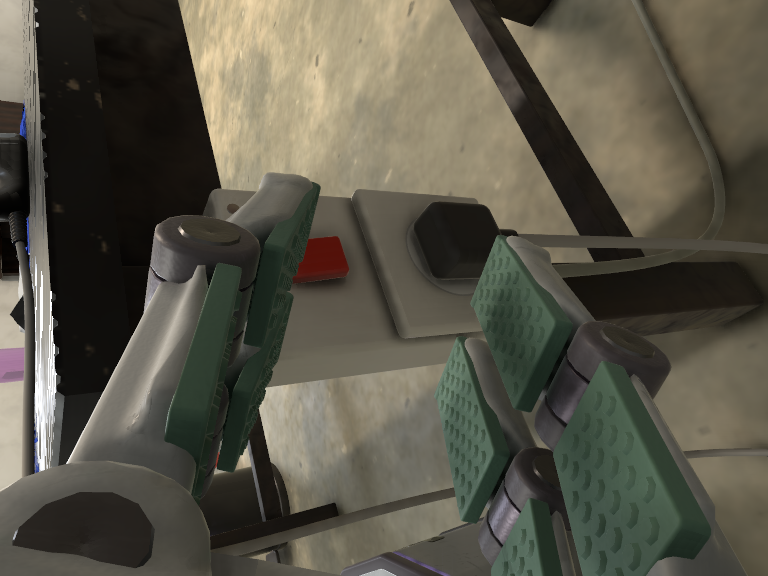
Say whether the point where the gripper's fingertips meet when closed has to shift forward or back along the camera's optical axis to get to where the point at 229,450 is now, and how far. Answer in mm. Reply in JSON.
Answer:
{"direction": "back", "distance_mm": 21}

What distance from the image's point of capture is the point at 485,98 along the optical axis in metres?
0.85

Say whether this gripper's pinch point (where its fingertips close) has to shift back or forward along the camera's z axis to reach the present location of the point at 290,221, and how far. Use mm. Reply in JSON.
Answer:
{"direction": "back", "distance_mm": 26}

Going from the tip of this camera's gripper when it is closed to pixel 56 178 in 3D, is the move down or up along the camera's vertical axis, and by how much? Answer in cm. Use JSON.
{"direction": "up", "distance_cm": 5.0}

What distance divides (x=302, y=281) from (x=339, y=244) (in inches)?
0.99

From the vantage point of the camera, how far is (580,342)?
9.3 cm

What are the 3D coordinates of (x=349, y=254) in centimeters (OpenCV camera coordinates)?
(-1.7, -1.6, 26.8)

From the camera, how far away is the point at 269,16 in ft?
5.16

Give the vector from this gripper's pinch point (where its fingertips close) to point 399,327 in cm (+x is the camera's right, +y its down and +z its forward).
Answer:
(0.7, 0.8, 12.4)

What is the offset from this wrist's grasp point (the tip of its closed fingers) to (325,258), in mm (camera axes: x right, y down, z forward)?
(-26, -23, 119)

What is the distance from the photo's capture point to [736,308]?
1.699ft

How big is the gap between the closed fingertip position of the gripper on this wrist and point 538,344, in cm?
4.0

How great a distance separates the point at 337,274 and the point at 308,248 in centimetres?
1.7

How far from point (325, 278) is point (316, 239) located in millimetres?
19

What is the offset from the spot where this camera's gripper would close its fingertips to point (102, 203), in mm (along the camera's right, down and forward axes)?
(-104, -41, 76)

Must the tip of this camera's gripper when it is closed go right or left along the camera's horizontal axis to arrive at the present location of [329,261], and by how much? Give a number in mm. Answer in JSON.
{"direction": "left", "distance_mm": 24}

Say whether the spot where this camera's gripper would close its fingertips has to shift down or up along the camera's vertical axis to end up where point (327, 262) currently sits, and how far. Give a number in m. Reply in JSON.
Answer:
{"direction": "up", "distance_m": 0.021}

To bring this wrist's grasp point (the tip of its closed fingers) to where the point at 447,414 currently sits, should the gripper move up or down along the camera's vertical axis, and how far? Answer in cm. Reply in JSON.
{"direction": "down", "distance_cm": 2.3}

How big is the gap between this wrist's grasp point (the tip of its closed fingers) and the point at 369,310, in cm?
12.6

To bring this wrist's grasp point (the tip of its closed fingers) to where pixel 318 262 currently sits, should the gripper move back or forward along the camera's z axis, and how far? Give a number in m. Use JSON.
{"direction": "forward", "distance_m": 0.116}
